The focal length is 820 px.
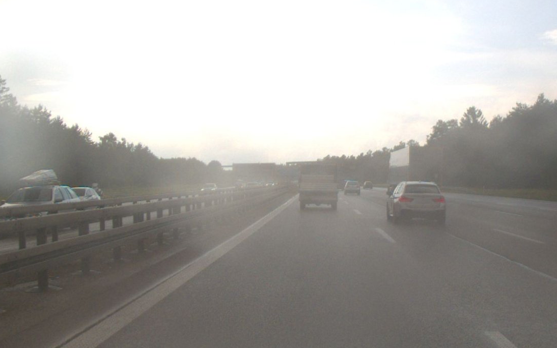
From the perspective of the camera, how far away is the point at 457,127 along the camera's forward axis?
2359 inches

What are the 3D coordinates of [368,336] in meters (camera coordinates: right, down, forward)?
(0.89, 1.54, 8.15)

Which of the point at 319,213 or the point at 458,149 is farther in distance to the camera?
the point at 458,149

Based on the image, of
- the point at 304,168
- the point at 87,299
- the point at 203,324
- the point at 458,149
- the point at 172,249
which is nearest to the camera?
the point at 203,324

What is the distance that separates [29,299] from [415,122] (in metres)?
51.4

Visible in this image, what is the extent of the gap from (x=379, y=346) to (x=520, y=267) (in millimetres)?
7733

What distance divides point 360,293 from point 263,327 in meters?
2.79

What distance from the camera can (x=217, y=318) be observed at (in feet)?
30.0

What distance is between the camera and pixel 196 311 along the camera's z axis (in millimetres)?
9724

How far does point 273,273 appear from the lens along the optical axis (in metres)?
13.6

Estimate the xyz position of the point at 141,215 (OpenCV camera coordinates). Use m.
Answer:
(-2.87, 0.85, 17.65)

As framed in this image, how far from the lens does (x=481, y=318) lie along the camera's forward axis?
347 inches

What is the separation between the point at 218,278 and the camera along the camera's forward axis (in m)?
13.4

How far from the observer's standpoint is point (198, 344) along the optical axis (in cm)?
782

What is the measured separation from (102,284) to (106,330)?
154 inches

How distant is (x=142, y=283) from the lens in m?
12.5

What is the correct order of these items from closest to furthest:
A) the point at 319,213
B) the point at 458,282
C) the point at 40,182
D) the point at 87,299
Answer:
the point at 87,299
the point at 458,282
the point at 40,182
the point at 319,213

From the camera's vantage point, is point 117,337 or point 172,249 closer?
point 117,337

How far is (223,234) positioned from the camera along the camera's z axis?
927 inches

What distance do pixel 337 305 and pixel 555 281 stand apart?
14.1 ft

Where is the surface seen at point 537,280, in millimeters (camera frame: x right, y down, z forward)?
(4033, 1588, 12542)

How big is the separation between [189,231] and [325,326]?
14998mm

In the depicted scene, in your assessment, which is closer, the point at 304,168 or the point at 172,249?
the point at 172,249
